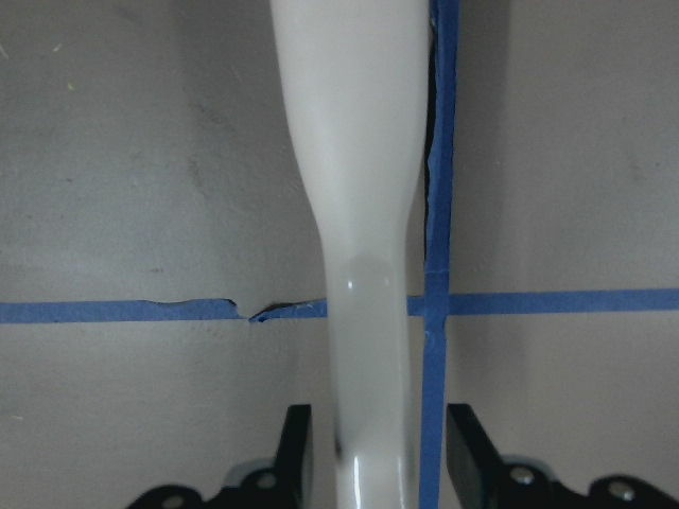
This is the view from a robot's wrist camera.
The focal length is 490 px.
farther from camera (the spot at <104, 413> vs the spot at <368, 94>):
The spot at <104, 413>
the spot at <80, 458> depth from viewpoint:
244 millimetres
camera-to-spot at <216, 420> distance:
232 millimetres
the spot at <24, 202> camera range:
195 millimetres
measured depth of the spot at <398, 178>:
130 millimetres
